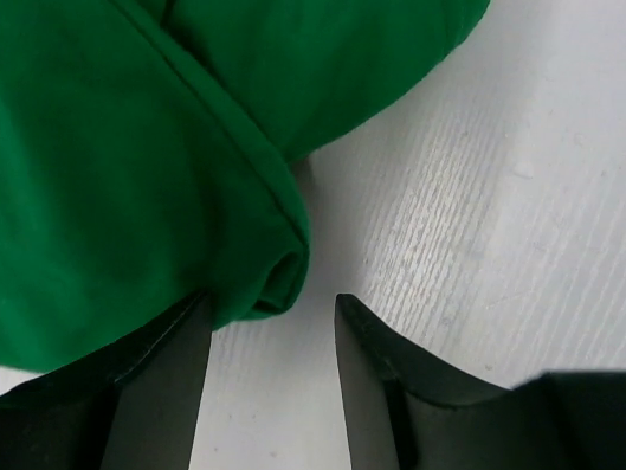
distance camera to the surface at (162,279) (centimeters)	15
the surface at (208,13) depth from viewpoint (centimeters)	13
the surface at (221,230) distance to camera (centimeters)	14
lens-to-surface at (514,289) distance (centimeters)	18
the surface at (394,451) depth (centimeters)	7
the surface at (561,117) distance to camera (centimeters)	16
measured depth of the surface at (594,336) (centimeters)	18
